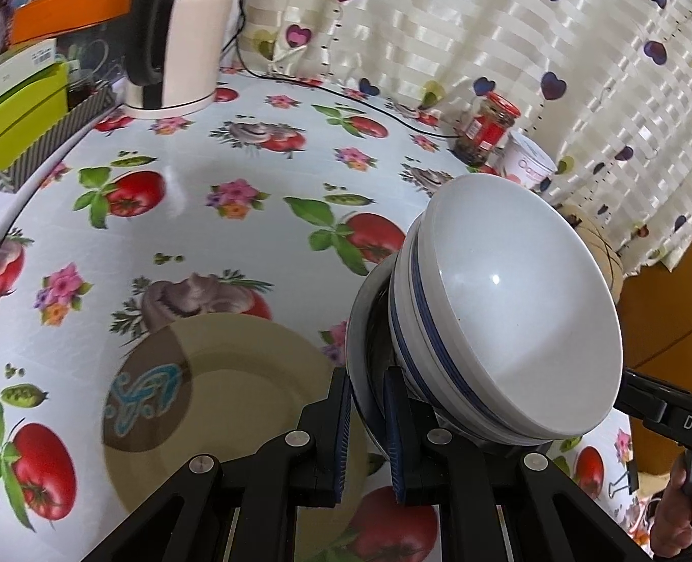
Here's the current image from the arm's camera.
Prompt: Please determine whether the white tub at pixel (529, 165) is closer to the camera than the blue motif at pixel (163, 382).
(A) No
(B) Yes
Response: (A)

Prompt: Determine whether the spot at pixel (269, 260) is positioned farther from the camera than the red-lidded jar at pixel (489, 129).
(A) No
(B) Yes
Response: (A)

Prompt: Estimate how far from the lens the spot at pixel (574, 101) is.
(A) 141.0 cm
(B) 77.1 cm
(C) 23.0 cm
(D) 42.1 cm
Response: (D)

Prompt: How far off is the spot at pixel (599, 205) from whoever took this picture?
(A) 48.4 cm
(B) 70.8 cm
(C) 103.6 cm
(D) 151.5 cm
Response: (B)

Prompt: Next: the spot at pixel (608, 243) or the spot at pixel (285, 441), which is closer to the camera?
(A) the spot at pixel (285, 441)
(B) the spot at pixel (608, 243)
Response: (A)

